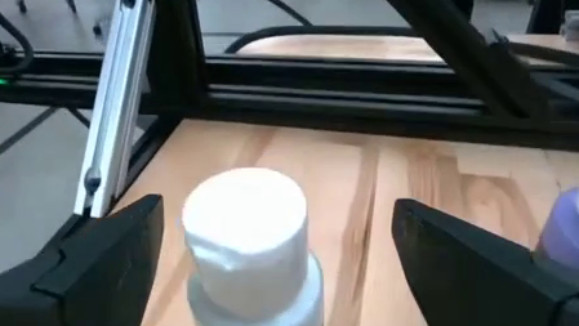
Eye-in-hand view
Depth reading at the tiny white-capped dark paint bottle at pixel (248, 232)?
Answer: roughly 8 centimetres
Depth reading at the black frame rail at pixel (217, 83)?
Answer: roughly 33 centimetres
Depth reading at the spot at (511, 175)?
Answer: roughly 25 centimetres
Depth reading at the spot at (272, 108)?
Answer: roughly 29 centimetres
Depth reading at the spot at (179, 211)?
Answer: roughly 23 centimetres
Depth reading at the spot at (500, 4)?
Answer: roughly 264 centimetres
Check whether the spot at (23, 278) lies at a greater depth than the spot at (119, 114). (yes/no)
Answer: no
